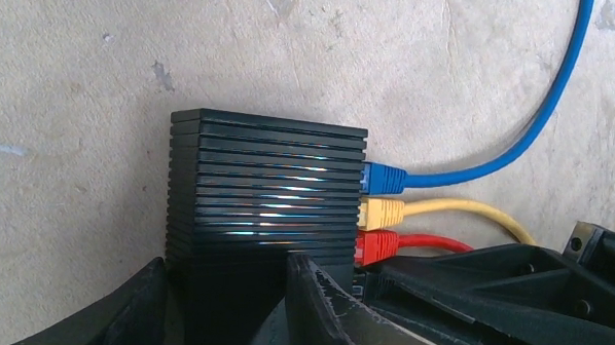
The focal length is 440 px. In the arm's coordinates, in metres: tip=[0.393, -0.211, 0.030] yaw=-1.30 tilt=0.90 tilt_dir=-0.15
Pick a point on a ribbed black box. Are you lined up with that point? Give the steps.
Ribbed black box: at (265, 170)
Going straight down, the gripper lands at: (235, 263)
Offset right in the picture ≈ 0.006 m
Offset up in the picture ≈ 0.030 m
Picture right, in the arm's axes = (cos(yaw), sin(yaw)) = (cos(-1.30), sin(-1.30)) = (0.267, -0.964)
Picture up, in the arm's axes = (-sin(yaw), cos(yaw)) = (0.964, 0.267)
Move = offset right · picture right + offset up · picture up = 0.006 · (0.267, -0.964) + 0.030 · (0.964, 0.267) = (0.031, 0.002) m
Target = tip + move = (0.393, -0.211) + (0.031, 0.002) = (0.424, -0.209) m
Distance to move = √(0.031² + 0.002²) = 0.031 m
Lined up (within 0.02 m)? 0.031 ≥ 0.02, so no
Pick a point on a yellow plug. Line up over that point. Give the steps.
Yellow plug: at (381, 213)
Going straight down, the gripper lands at: (235, 263)
Offset right in the picture ≈ 0.066 m
Offset up in the picture ≈ 0.014 m
Picture right, in the arm's axes = (cos(yaw), sin(yaw)) = (cos(-1.30), sin(-1.30)) = (0.267, -0.964)
Picture up, in the arm's axes = (-sin(yaw), cos(yaw)) = (0.964, 0.267)
Move = offset right · picture right + offset up · picture up = 0.066 · (0.267, -0.964) + 0.014 · (0.964, 0.267) = (0.031, -0.060) m
Target = tip + move = (0.393, -0.211) + (0.031, -0.060) = (0.424, -0.271) m
Distance to move = √(0.031² + (-0.060)²) = 0.068 m
Lined up already (within 0.02 m)? 0.068 ≥ 0.02, so no
